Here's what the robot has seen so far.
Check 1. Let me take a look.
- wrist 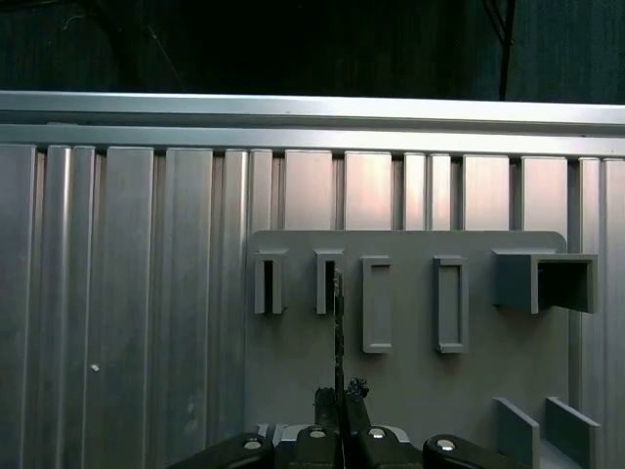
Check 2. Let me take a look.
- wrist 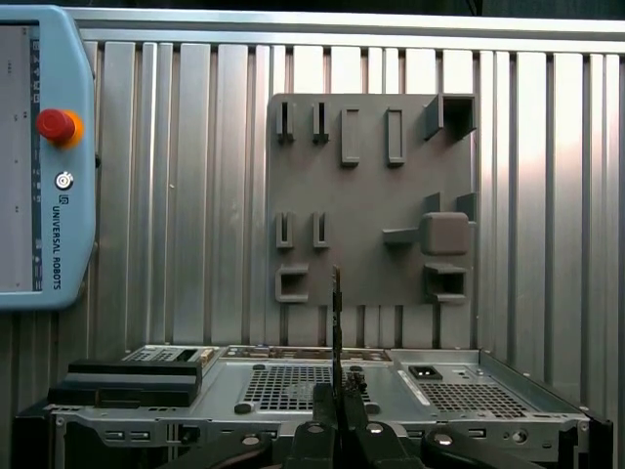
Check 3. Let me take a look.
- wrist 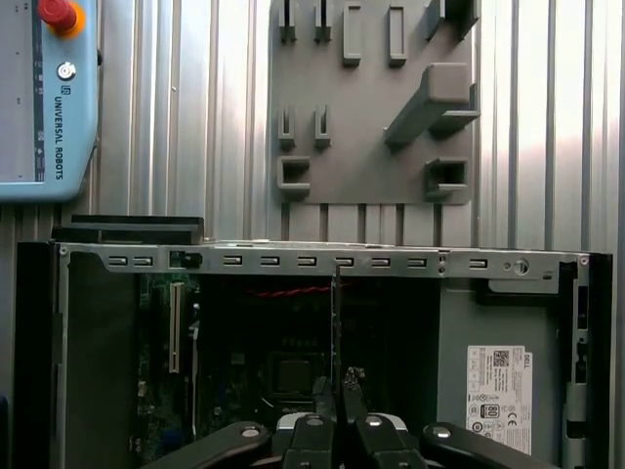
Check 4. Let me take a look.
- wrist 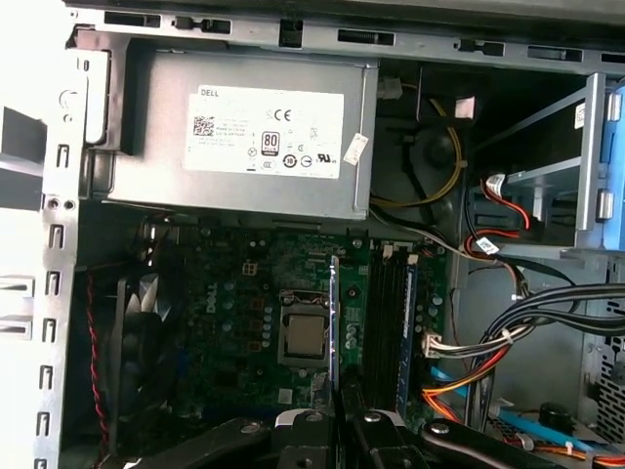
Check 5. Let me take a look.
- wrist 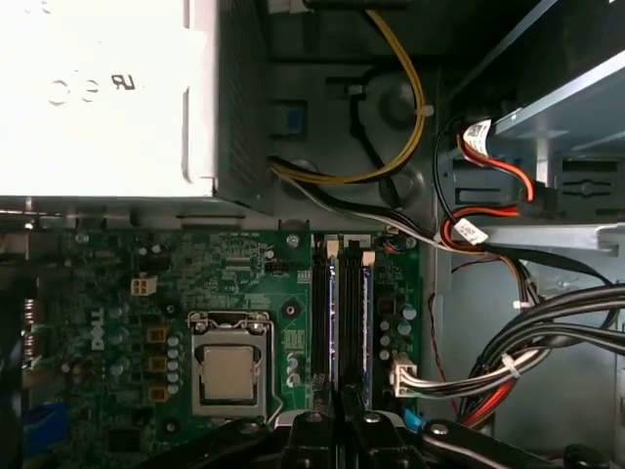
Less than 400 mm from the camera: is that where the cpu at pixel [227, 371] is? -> Yes.
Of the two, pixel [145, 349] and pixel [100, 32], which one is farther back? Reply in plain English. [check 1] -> Pixel [100, 32] is further away.
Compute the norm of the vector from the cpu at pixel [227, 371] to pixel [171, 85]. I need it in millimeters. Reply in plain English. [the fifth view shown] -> About 183 mm.
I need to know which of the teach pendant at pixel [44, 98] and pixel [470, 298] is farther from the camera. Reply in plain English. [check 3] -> the teach pendant at pixel [44, 98]
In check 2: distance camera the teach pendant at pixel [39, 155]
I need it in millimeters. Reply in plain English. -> Around 368 mm.
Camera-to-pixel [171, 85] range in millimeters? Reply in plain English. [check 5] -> Maybe 97 mm.
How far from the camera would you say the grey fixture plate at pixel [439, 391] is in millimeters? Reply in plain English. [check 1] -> I'd say 247 mm.
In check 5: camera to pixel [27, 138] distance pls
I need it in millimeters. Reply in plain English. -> 98 mm.
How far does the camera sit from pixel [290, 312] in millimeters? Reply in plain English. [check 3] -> Around 385 mm.
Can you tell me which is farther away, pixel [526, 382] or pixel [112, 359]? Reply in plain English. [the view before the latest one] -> Pixel [526, 382].
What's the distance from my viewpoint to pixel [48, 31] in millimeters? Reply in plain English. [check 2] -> Depth: 367 mm.
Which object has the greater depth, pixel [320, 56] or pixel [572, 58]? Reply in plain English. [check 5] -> I think pixel [320, 56].
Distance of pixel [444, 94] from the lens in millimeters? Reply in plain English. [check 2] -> It's about 361 mm away.
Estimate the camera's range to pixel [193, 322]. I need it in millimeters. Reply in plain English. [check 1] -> Close to 252 mm.
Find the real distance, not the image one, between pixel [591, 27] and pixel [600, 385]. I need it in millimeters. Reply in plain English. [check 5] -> Looks like 246 mm.
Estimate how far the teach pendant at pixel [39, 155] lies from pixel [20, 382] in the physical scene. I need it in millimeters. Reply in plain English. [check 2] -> They're about 232 mm apart.
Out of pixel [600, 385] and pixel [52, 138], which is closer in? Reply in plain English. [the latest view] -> Pixel [52, 138].
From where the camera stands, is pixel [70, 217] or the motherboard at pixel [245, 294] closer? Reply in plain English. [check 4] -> I'd say pixel [70, 217].
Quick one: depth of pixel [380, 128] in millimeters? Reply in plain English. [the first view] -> Its depth is about 262 mm.
